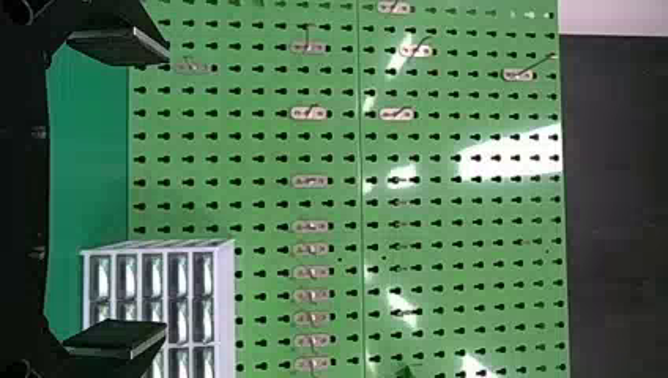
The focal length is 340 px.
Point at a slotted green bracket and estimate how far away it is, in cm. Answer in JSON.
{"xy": [438, 203], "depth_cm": 79.0}
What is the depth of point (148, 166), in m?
0.71
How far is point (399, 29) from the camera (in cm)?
78.3
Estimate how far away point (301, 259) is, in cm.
74.2
